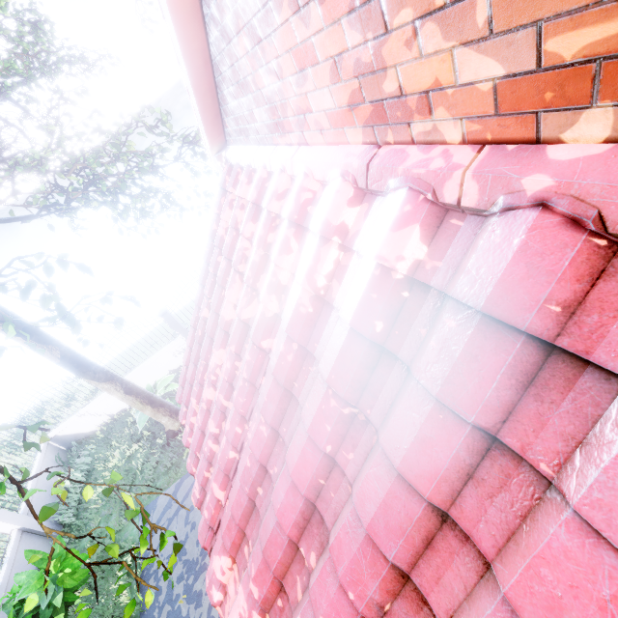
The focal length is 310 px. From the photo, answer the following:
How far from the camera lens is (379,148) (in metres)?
1.86

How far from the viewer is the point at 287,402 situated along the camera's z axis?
8.29 feet

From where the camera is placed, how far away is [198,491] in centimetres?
428

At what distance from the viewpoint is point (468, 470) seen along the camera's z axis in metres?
1.24

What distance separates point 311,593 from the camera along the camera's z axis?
191 cm

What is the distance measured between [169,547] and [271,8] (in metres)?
10.2

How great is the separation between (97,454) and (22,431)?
688 cm

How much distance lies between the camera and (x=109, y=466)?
1062 centimetres

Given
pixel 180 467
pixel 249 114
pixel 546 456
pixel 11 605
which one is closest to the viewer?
pixel 546 456

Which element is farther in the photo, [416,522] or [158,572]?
[158,572]

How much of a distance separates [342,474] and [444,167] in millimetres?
1797

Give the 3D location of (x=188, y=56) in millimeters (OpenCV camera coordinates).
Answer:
(-1138, -2391, 2926)

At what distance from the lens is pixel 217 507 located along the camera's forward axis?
367 centimetres

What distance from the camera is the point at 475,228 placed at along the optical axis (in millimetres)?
1363

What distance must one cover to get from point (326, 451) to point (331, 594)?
741mm

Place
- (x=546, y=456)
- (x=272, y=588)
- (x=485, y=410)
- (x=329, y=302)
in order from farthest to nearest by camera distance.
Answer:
(x=272, y=588) → (x=329, y=302) → (x=485, y=410) → (x=546, y=456)

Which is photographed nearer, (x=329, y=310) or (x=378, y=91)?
(x=378, y=91)

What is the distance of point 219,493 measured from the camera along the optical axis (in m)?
3.59

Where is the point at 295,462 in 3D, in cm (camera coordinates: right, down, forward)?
(-9, 108, 217)

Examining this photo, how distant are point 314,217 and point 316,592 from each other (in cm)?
253

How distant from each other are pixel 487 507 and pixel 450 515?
0.54 ft

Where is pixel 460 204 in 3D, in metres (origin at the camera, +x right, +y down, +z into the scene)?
(0.68, -0.47, 1.39)

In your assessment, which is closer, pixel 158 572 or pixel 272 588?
pixel 272 588
